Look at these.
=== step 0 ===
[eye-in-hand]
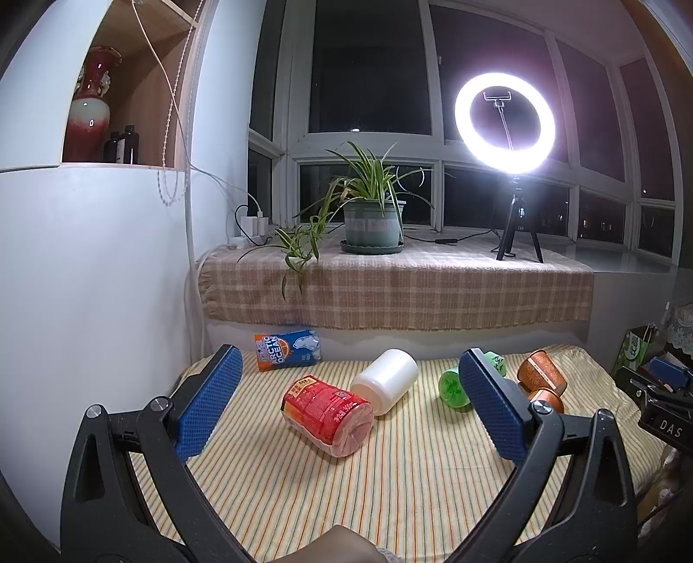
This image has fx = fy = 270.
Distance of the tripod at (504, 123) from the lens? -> approx. 0.483 metres
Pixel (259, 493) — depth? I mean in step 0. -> approx. 0.210 metres
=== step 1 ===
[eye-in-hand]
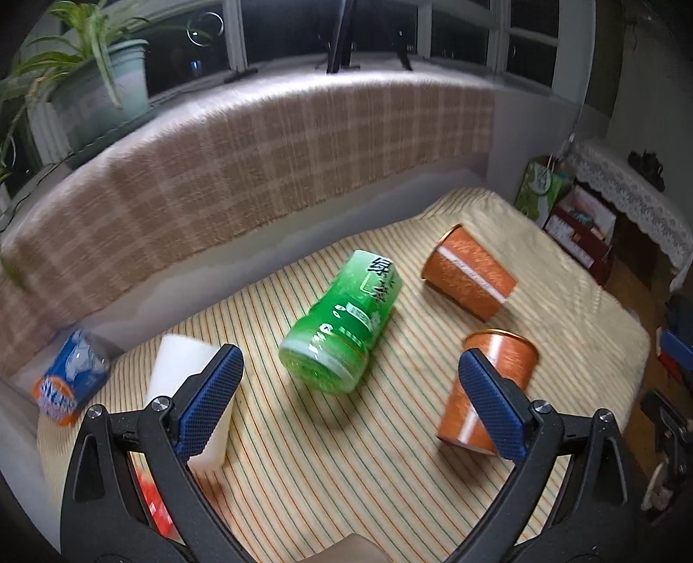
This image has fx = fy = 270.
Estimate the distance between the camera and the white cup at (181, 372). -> approx. 0.147 metres
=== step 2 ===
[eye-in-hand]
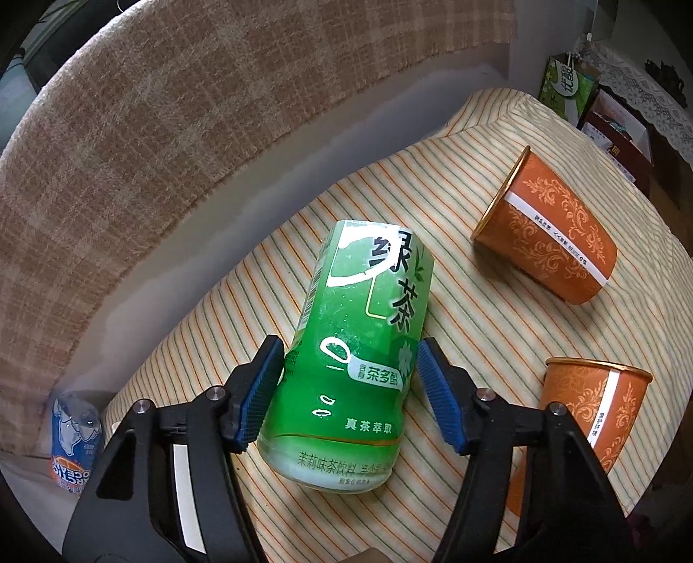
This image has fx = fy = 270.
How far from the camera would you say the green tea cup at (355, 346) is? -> approx. 0.098 metres
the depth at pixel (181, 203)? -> approx. 0.136 metres
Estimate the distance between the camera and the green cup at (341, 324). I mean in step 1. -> approx. 0.184 metres
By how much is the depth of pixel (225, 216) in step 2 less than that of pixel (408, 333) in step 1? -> 0.073 metres
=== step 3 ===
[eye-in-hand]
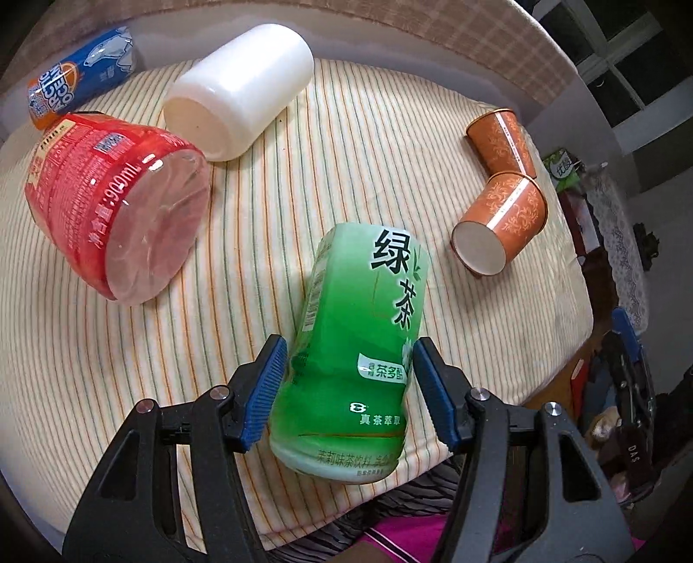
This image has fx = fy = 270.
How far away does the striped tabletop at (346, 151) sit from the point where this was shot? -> approx. 0.201 metres
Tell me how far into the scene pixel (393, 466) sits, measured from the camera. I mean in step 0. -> approx. 0.261 metres
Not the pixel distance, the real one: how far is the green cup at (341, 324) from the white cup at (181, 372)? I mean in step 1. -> approx. 0.120 metres
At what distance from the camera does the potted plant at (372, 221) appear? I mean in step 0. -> approx. 0.558 metres
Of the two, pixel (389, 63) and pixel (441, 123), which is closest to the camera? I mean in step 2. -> pixel (389, 63)
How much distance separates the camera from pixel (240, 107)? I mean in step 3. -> approx. 0.116 metres
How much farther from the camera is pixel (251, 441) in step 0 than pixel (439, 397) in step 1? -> 0.093 metres
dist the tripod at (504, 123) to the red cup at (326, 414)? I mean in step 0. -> approx. 0.684 metres
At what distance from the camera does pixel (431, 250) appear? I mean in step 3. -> approx. 0.205 metres
